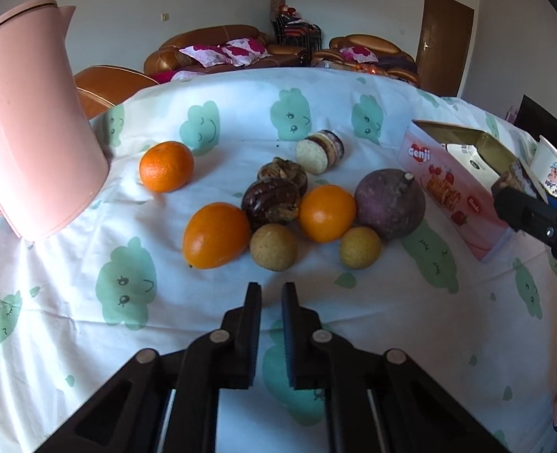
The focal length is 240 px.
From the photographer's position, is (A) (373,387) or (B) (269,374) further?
(B) (269,374)

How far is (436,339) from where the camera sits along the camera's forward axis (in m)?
0.11

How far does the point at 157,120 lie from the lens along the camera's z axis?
8.58 inches

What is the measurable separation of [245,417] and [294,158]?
20.5cm

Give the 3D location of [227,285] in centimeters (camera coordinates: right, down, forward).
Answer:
(-2.9, 3.3, 13.1)

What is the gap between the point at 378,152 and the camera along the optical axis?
0.23 metres

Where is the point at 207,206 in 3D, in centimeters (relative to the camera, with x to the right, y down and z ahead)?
(-4.0, -1.1, 13.3)

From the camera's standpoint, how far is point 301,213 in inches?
5.70

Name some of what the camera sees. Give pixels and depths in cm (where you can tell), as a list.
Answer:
- purple round fruit [390,204]: 13.3 cm
- round layered cake [320,151]: 18.5 cm
- white cup [552,172]
- pink kettle [31,134]
- tin [454,189]: 16.6 cm

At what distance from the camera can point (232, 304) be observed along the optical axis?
123 mm

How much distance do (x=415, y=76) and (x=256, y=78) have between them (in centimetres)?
348.9

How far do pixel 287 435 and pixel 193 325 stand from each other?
0.07 metres

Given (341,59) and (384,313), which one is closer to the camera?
(384,313)

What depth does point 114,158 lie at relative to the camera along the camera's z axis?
8.86 inches

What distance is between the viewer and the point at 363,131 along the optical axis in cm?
25.3

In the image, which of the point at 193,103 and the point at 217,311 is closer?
the point at 217,311

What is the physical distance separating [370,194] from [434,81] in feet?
15.13

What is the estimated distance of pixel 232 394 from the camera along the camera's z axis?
9.1cm
